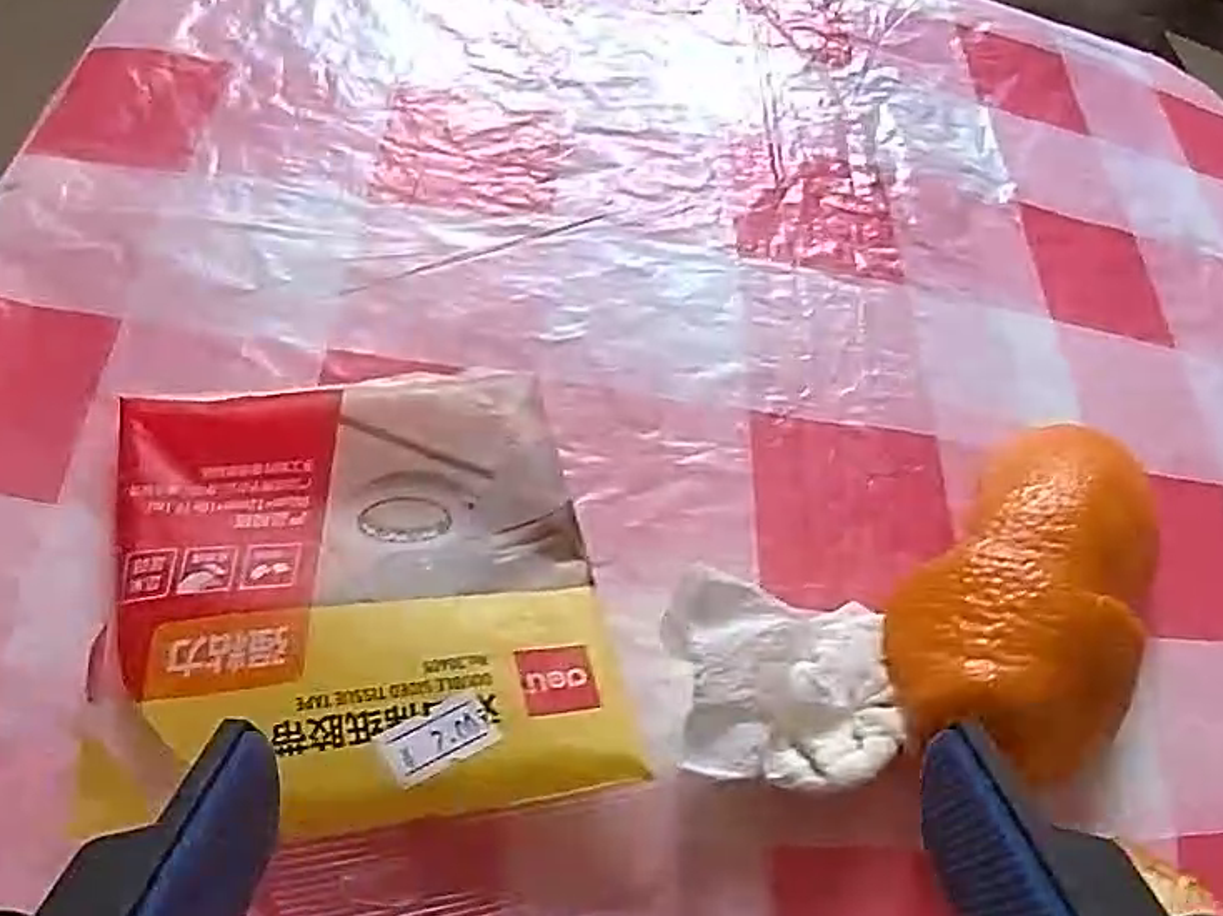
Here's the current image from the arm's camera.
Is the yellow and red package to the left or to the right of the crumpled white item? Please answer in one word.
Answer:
Left
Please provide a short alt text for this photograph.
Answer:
A gripper is positioned over a covered table holding a packet of tape, a crumpled white tissue and a piece of orange peel.
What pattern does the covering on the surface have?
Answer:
Red, pink and white checks
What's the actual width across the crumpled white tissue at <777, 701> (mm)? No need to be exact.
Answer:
37 mm.
